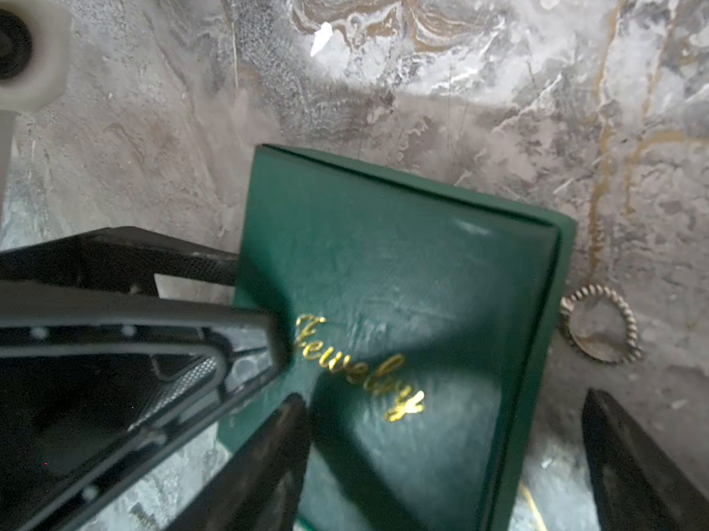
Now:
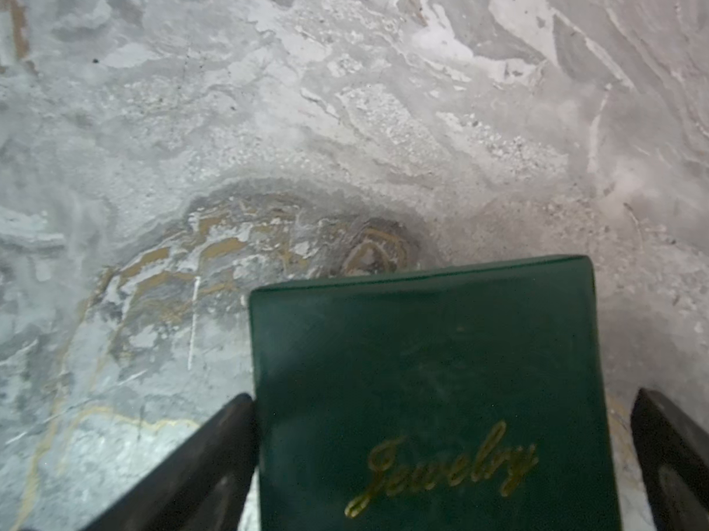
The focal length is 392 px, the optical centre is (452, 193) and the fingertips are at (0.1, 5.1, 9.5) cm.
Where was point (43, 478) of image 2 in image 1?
[608, 226]
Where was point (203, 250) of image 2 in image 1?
out of view
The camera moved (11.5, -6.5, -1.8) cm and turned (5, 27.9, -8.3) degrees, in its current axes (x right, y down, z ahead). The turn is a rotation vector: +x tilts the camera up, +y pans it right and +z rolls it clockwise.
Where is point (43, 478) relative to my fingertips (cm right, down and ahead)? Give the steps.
Same point in image 1: (608, 226)
Lens distortion: small
Corrected for the turn = (608, 226) rotated by (-5, -27.9, 8.3) degrees = (402, 266)
Shift in x = 402 - 43 = 359 px
Pixels from centre = 402 - 452 = -50 px
Depth = (focal length * move right - pixels from centre * move ahead) / shift = (392 * 11.5 - (-50) * (-1.8)) / 359 = (4508 - 90) / 359 = 4418 / 359 = 12.3 cm
Right of the camera: about -12.9 cm
Down from the camera: about 8.4 cm
From the fingertips = (right, down, depth) - fingertips = (-12.9, 8.4, 12.3) - (0.1, 5.1, 9.5) = (-13.0, 3.3, 2.8) cm
If I closed now, would that point be between the fingertips? no
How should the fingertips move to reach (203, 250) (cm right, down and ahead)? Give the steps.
Same point in image 1: out of view, so can't triangulate
Depth by eye: about 13.3 cm
Right of the camera = (x - centre x) * depth / focal length = (203 - 452) * 13.3 / 392 = -8.4 cm
Down from the camera = (y - centre y) * depth / focal length = (250 - 193) * 13.3 / 392 = 1.9 cm
From the fingertips = (right, down, depth) - fingertips = (-8.4, 1.9, 13.3) - (0.1, 5.1, 9.5) = (-8.5, -3.2, 3.8) cm
If I closed now, would that point be between the fingertips? no
